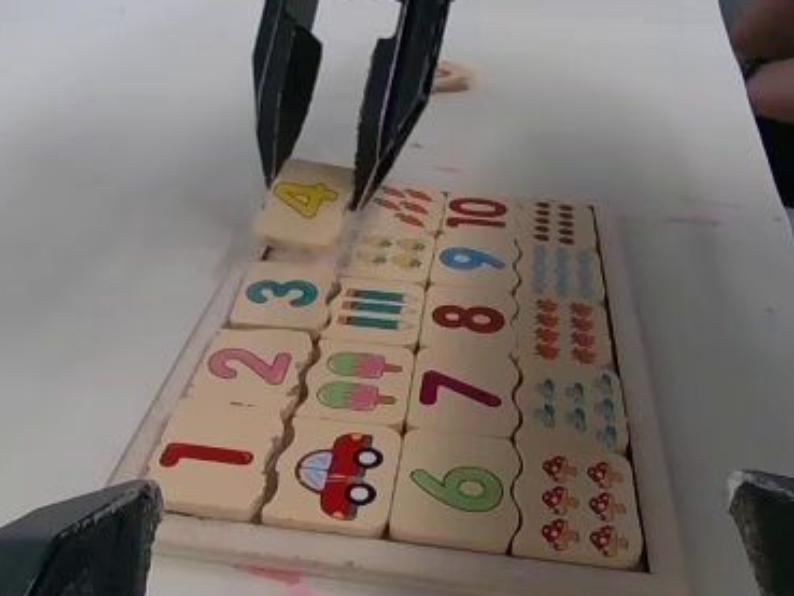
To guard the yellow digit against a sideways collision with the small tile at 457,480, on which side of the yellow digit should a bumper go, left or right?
Right

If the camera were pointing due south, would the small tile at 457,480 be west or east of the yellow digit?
West

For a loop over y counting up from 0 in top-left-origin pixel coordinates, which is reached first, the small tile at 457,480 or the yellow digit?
The yellow digit

